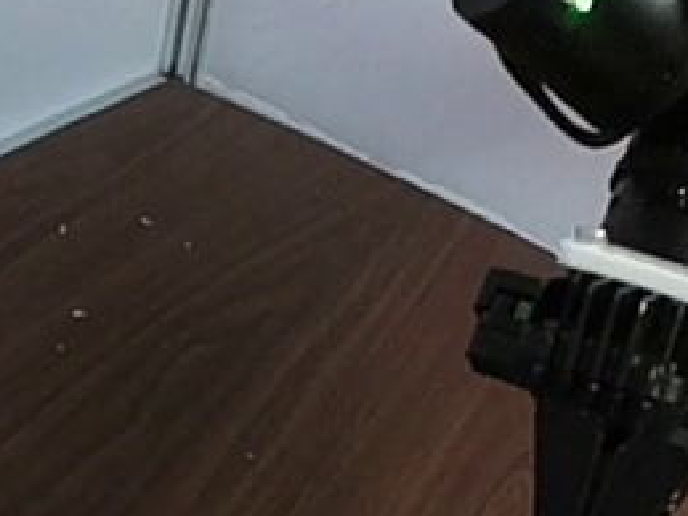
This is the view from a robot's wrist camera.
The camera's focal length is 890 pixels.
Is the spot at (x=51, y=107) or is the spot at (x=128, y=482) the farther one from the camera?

The spot at (x=51, y=107) lies farther out.

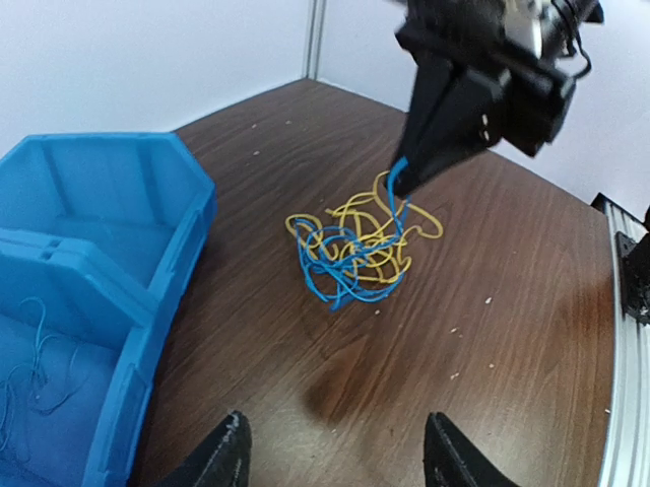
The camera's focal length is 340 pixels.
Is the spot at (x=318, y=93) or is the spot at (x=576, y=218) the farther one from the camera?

The spot at (x=318, y=93) lies farther out.

